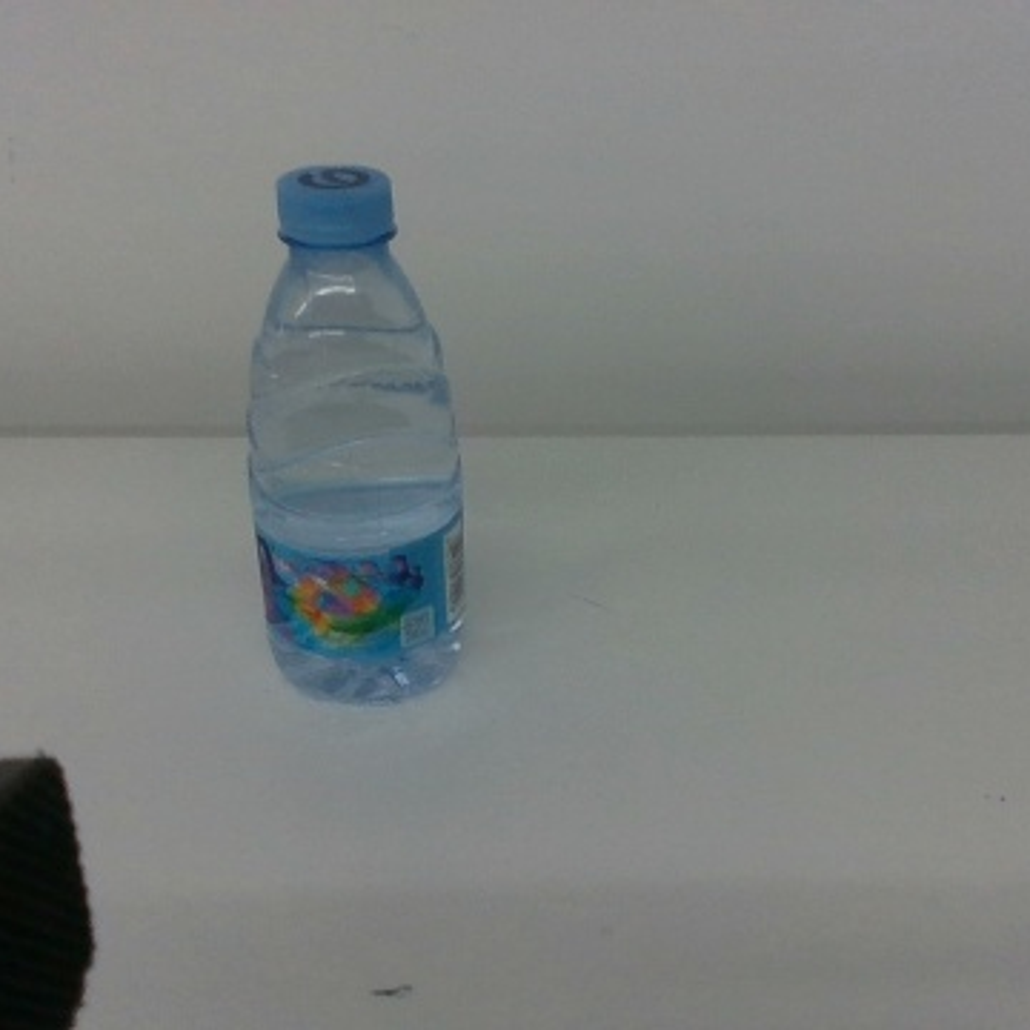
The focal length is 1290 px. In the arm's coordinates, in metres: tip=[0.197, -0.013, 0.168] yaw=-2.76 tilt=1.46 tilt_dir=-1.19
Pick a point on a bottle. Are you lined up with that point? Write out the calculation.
Bottle: at (350, 416)
Where the gripper would land if lowered straight down: below the image
Error right in the image ≈ -0.056 m
Error up in the image ≈ 0.244 m
Image right, in the arm's axes = (cos(yaw), sin(yaw)) = (cos(-2.76), sin(-2.76)) = (-0.928, -0.372)
Image up, in the arm's axes = (-sin(yaw), cos(yaw)) = (0.372, -0.928)
Move = error right × image right + error up × image up = -0.056 × (-0.928, -0.372) + 0.244 × (0.372, -0.928) = (0.143, -0.206) m
New position = tip + move = (0.197, -0.013) + (0.143, -0.206) = (0.340, -0.219) m
Distance to move = √(0.143² + (-0.206)²) = 0.251 m
Lined up (within 0.02 m)? 0.251 ≥ 0.02, so no
